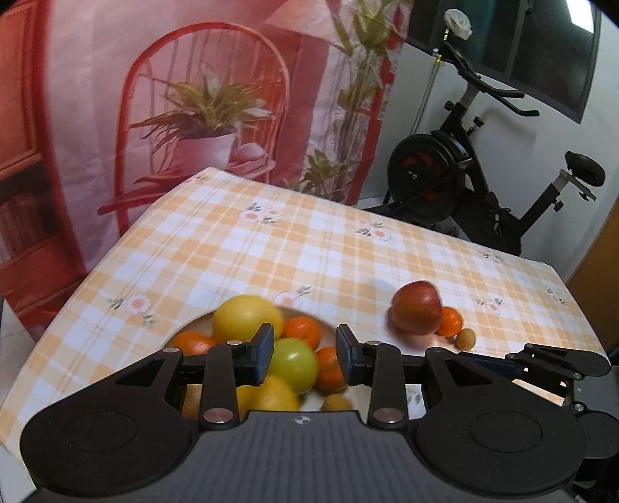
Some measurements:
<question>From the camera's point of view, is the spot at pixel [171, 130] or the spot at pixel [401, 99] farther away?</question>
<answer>The spot at pixel [401, 99].</answer>
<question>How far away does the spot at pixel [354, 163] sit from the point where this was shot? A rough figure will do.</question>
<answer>98 centimetres.</answer>
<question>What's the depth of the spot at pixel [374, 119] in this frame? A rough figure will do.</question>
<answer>93 centimetres.</answer>
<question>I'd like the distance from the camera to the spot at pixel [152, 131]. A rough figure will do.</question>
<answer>45 centimetres.</answer>
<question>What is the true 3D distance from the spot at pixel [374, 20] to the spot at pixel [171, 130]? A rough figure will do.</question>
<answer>68 centimetres.</answer>
